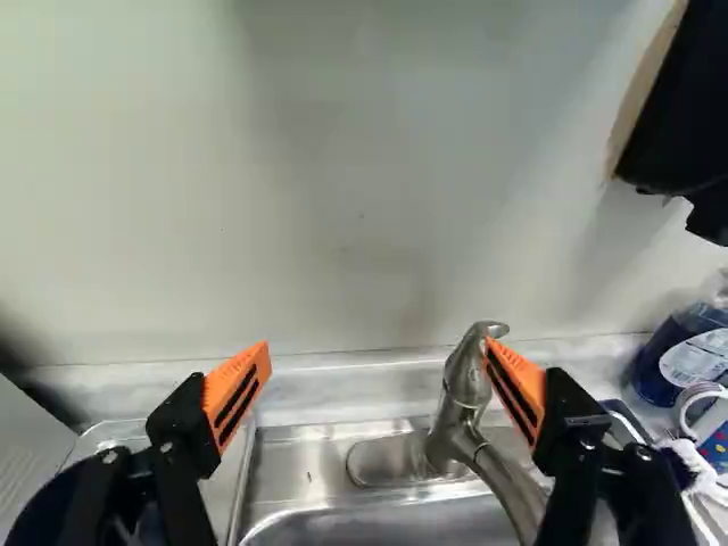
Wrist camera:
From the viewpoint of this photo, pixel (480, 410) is 0.273 metres away.
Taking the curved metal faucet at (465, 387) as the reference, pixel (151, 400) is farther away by 0.114 metres.
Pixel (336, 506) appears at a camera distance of 0.329 metres.
